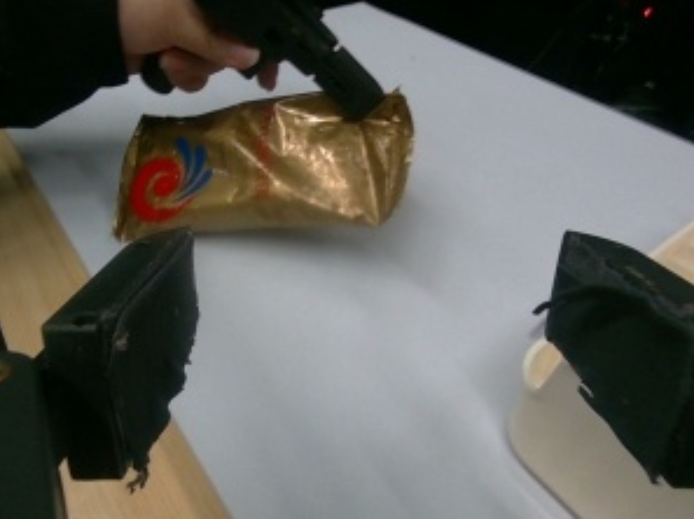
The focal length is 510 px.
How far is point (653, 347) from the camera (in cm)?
7.5
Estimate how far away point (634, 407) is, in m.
0.080
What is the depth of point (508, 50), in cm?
151.9
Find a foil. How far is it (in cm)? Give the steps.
Position in the image: (258, 164)
Endpoints: (123, 172), (410, 156)
Span in pixels = √((410 − 123)² + (172 − 156)²) = 287 px
Physical span ≈ 18.8 cm
Depth = focal length × physical span ÷ span in pixels = 510 × 18.8 ÷ 287 = 33.4 cm
